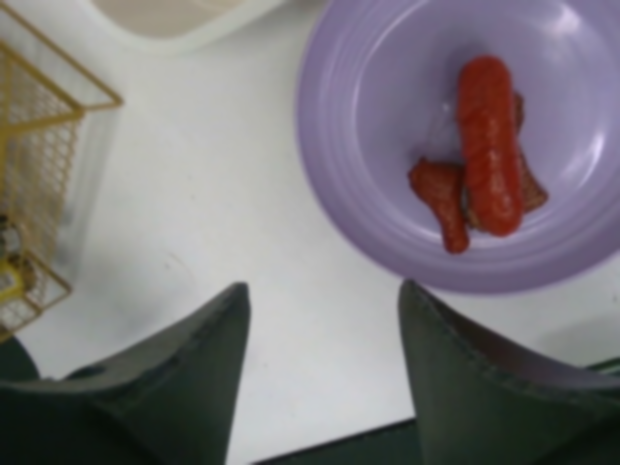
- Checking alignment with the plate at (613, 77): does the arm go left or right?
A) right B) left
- A
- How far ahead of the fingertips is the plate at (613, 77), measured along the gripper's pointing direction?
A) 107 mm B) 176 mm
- A
